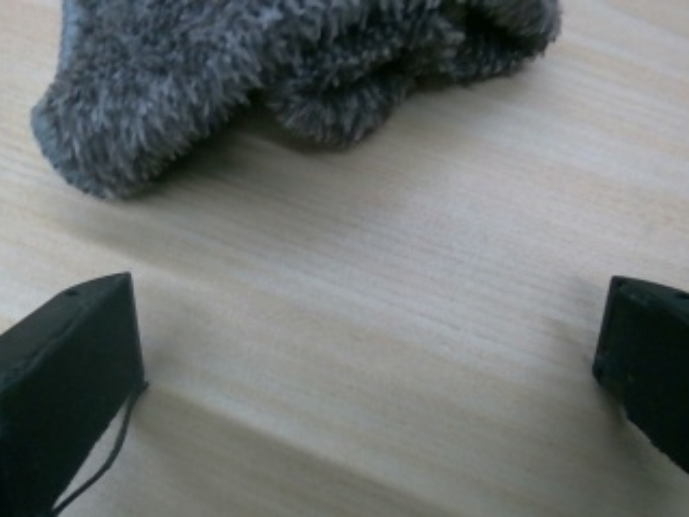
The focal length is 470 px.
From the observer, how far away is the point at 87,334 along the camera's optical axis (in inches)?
2.56

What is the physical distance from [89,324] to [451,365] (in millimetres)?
70

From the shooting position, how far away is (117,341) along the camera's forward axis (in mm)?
73

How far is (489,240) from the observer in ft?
0.36

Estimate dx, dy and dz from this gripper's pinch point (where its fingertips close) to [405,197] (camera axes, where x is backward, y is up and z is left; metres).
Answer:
(-0.002, 0.023, -0.011)

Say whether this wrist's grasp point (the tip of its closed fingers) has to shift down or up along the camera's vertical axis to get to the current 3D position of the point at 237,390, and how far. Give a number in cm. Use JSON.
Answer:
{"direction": "down", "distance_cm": 1.9}

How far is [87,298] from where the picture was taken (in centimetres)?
6.9

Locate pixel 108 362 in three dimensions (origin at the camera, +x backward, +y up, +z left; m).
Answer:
(-0.071, -0.016, 0.037)

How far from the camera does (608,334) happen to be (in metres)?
0.09

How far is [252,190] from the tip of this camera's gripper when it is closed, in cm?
3.6

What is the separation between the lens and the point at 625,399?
8.2 cm

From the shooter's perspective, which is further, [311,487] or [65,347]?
[311,487]

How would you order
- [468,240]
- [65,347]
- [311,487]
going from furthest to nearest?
[468,240]
[311,487]
[65,347]

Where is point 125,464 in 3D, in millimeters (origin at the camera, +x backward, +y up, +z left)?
(-90, -41, 43)

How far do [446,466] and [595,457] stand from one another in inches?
1.18

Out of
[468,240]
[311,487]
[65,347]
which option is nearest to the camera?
[65,347]

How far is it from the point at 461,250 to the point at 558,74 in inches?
2.41

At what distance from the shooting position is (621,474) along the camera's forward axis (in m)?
0.09

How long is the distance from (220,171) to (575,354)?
0.09 metres

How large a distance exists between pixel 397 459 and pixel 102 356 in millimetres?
58

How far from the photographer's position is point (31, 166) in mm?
112

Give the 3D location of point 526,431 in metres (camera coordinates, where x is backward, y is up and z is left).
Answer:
(-0.096, -0.035, -0.037)

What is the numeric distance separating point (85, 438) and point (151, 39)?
0.08 meters

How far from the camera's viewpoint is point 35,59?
12.4 cm

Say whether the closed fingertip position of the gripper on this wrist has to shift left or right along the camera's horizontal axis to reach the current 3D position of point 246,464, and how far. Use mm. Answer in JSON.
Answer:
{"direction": "left", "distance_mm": 23}

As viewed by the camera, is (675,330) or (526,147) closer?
(675,330)

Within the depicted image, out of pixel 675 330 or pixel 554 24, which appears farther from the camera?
pixel 554 24
